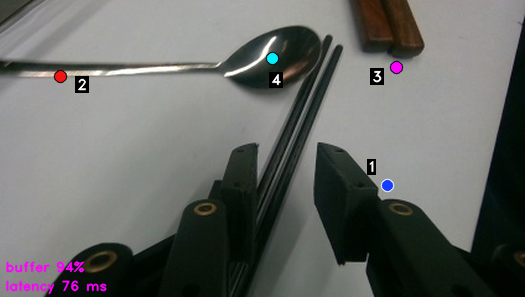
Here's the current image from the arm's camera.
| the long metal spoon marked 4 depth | 14 centimeters |
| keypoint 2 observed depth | 14 centimeters |
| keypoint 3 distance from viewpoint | 15 centimeters |
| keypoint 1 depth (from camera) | 13 centimeters |
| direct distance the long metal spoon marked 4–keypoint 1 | 8 centimeters |
